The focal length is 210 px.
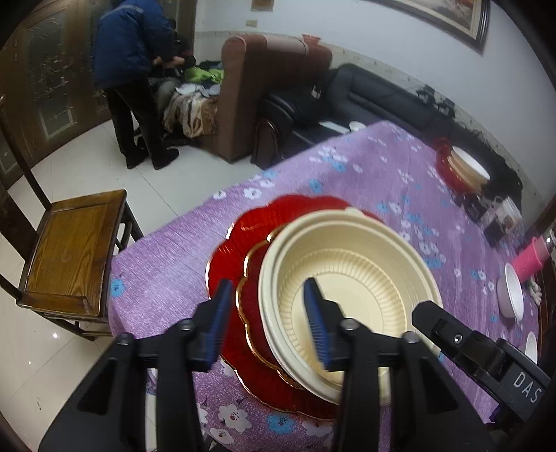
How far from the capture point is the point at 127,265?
17.4 cm

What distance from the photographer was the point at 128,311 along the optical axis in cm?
14.8

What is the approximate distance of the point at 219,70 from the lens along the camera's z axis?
5.304 ft

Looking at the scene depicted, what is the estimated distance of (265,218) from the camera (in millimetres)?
190

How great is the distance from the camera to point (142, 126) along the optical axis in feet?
3.729

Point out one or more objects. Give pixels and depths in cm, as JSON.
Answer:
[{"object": "tabletop", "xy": [365, 166], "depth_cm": 35.0}, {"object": "large plate", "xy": [278, 222], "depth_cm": 19.4}, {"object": "small plate", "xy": [251, 299], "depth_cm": 15.4}, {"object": "cream bowl", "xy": [350, 274], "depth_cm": 17.6}, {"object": "red plates", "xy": [239, 243], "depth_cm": 17.2}]

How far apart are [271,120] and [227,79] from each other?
1.252ft

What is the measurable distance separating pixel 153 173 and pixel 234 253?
1486 mm

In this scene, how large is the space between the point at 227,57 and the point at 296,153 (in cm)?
71.8

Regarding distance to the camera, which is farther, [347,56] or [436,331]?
[347,56]

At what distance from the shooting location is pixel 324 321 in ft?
0.267

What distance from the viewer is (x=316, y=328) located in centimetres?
8.6

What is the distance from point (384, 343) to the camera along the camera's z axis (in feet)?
0.219

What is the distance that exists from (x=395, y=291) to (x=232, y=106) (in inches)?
50.90

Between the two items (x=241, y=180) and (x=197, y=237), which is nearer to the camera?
(x=197, y=237)

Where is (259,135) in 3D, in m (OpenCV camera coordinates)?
(-0.057, -0.627, 1.352)

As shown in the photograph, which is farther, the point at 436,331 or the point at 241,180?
the point at 241,180

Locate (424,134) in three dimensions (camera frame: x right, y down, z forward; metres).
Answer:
(1.047, -0.628, 1.045)
